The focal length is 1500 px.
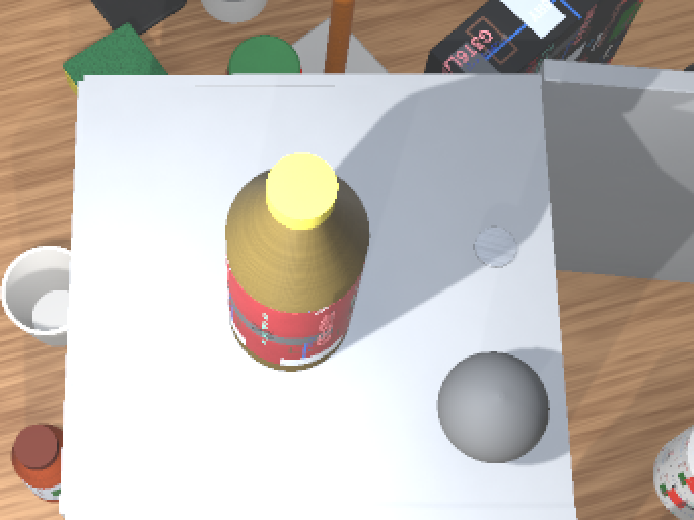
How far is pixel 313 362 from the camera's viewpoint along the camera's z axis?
2.651 feet

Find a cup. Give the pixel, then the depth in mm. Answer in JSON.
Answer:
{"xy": [39, 293], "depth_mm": 1183}

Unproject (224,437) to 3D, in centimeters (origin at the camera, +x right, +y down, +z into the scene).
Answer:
(-6.6, 9.4, 80.4)

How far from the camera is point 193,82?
0.863 metres

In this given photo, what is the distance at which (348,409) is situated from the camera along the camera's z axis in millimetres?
813

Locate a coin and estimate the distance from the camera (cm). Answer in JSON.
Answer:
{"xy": [496, 246], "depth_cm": 84.3}

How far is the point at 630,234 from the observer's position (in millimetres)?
1128

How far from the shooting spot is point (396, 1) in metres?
1.291

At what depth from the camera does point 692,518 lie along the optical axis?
1154mm

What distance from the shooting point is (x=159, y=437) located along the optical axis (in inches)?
31.58

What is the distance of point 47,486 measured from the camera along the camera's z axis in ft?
3.523
